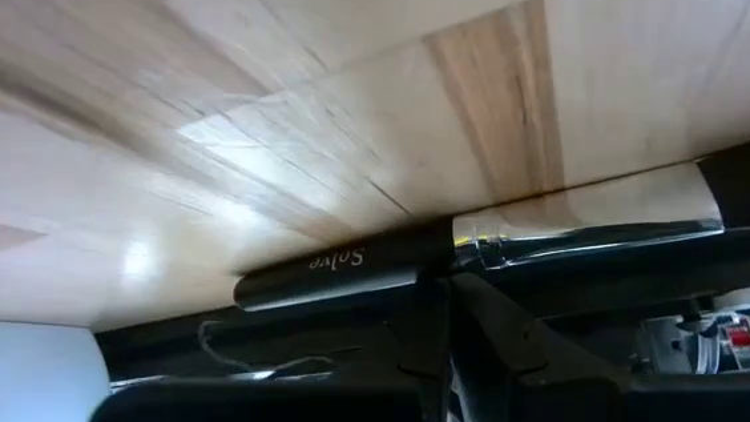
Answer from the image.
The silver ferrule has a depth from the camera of 0.09 metres.
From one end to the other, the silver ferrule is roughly 0.05 metres.
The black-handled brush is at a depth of 0.10 metres.
